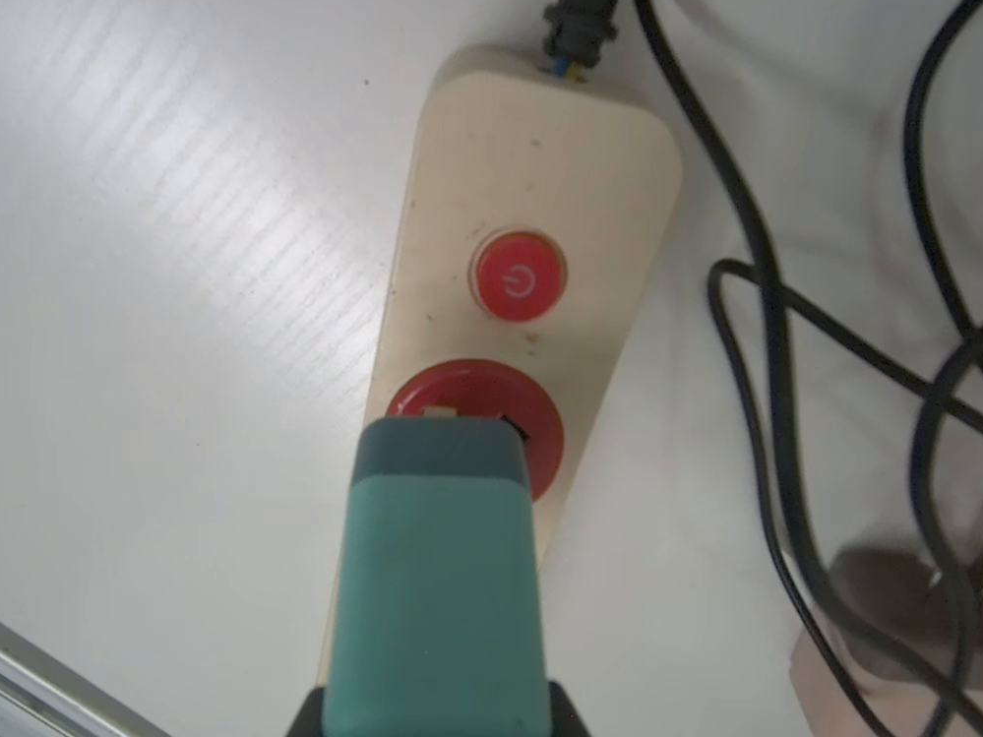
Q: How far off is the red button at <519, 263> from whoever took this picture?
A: 11.5 cm
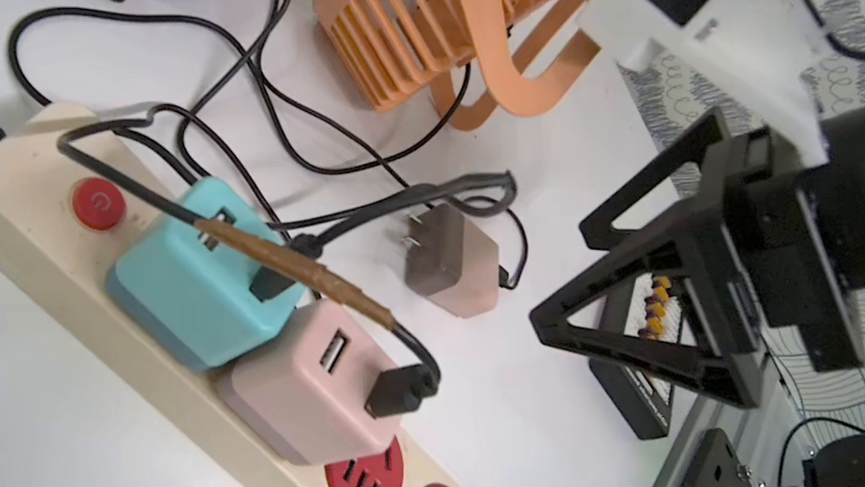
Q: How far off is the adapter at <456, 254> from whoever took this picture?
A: 30.9 cm
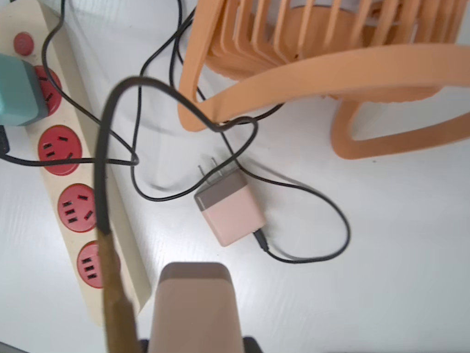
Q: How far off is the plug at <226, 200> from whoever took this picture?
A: 23.5 cm
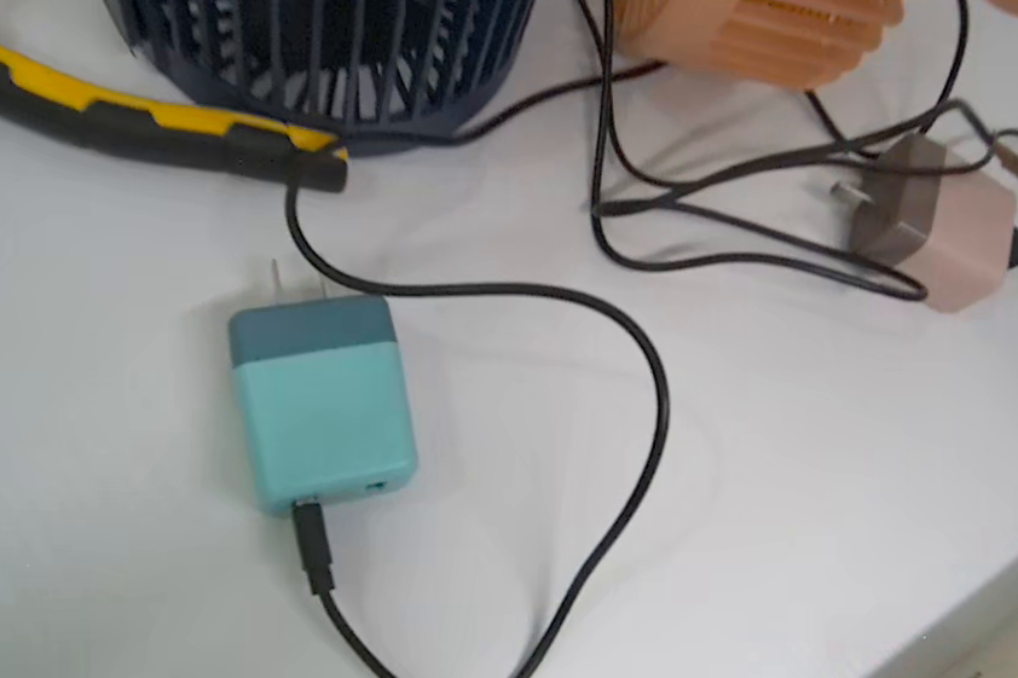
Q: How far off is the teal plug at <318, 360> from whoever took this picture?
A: 20.2 cm
